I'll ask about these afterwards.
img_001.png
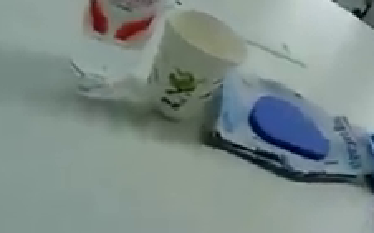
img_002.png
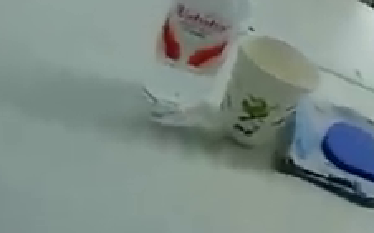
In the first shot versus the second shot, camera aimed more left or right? Right
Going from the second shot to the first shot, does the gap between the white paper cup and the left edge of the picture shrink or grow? Shrink
